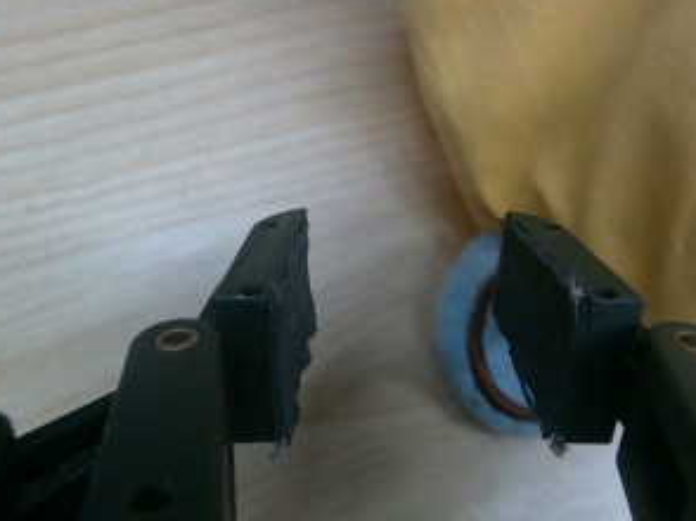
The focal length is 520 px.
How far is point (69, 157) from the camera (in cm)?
15.2
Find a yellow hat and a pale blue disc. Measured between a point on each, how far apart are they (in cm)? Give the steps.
Yellow hat: at (659, 131), depth ≈ 11.3 cm
Pale blue disc: at (465, 354), depth ≈ 13.5 cm
Gap in the image plane ≈ 6.6 cm
Depth gap = 13.5 − 11.3 = 2.2 cm
Distance = √(gap in the image plane² + depth gap²) = √(6.6² + 2.2²) = 7.0 cm
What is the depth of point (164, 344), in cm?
7.1
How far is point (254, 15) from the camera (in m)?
0.172
